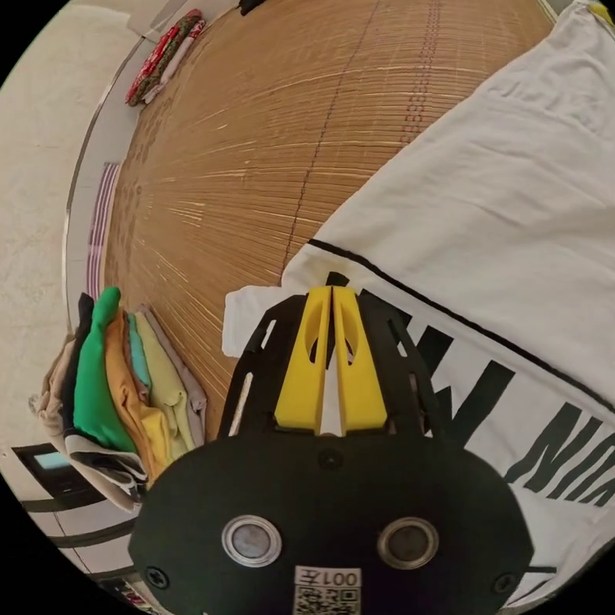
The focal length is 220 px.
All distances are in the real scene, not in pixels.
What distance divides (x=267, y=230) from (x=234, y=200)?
86mm

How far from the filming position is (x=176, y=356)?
0.386 m

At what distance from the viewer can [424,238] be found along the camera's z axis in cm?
14.0

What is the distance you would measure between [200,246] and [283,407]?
320mm

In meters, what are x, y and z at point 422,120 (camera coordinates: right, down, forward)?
(0.090, -0.154, 0.121)

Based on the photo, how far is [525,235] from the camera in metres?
0.090

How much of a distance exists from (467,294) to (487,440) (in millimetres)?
116

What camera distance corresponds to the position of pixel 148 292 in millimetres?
497

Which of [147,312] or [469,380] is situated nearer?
[469,380]

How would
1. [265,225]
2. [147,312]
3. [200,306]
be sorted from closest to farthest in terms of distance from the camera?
[265,225] < [200,306] < [147,312]

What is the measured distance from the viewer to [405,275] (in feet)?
0.500

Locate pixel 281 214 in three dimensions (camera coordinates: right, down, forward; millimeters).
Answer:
(-29, -96, 215)

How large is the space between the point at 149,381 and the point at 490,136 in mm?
508

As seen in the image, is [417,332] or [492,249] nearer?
[492,249]

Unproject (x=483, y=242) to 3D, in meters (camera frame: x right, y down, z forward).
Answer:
(0.115, -0.042, 0.110)

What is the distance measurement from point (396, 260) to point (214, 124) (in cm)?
42.0

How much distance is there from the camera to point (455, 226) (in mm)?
121

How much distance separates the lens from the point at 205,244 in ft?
1.007

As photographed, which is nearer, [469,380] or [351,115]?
[469,380]

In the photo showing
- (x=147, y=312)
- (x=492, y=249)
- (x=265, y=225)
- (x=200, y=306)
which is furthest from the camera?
(x=147, y=312)

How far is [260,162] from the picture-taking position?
0.756 feet

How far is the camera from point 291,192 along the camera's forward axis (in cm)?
20.5

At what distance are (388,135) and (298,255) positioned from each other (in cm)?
13.5
